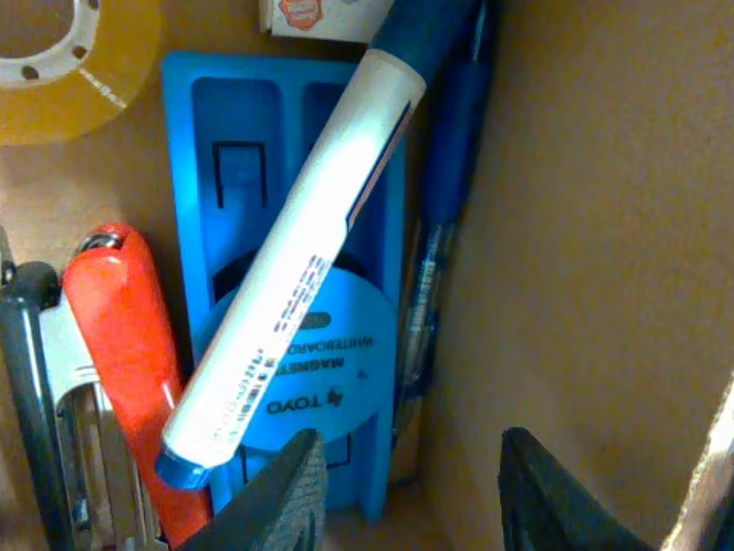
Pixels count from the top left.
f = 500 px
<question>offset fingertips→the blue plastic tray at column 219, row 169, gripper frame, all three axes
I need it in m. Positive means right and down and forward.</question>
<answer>(-0.044, -0.045, 0.039)</answer>
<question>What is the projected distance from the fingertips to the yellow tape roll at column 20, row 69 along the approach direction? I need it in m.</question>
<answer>0.033</answer>
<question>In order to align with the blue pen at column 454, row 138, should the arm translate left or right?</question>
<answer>right</answer>
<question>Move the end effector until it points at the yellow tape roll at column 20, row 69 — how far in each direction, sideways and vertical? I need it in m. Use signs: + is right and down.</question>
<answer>(-0.077, -0.066)</answer>
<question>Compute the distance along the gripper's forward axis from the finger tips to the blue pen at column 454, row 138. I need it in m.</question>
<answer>0.061</answer>
